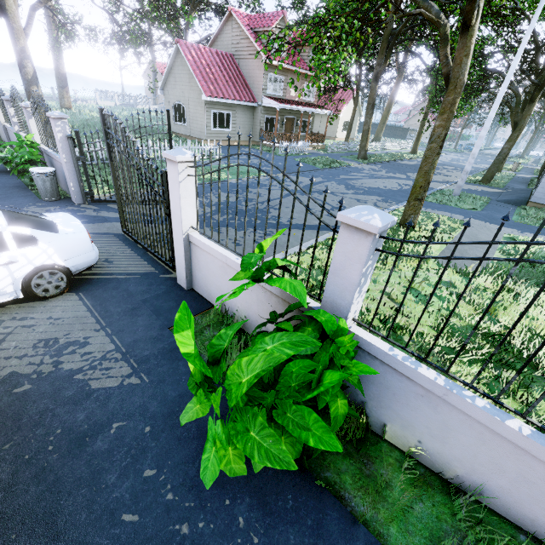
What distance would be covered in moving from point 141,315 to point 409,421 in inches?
169

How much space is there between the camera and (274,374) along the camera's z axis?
2479mm

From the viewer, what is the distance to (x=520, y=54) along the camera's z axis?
11.9 m

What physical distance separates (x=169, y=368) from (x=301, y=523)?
7.93 feet

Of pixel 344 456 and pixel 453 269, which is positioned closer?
pixel 344 456

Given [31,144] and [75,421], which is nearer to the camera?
[75,421]

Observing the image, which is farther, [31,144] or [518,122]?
[518,122]

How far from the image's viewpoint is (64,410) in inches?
128

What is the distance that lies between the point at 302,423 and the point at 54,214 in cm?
622

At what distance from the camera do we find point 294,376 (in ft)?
7.67

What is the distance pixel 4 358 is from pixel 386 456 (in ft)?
16.9

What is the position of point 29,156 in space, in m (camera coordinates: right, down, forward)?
(-8.08, -3.86, 9.05)

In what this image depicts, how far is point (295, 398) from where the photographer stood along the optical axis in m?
2.55

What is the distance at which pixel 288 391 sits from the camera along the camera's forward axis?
2.29 meters

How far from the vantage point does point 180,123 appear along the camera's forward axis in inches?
914

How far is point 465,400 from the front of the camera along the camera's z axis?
99.0 inches

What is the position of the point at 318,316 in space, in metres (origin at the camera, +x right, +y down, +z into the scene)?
(0.46, 0.44, 2.74)

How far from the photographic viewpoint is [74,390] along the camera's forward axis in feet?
11.4

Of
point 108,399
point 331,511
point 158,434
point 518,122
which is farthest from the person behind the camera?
point 518,122

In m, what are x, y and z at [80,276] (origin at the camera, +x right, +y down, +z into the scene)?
(-3.91, 0.08, 5.55)

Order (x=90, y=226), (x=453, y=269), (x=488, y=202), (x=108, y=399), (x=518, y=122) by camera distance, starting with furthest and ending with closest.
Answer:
(x=518, y=122), (x=488, y=202), (x=90, y=226), (x=453, y=269), (x=108, y=399)

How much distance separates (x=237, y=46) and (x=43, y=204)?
22.4m

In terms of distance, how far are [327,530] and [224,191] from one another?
11474 mm
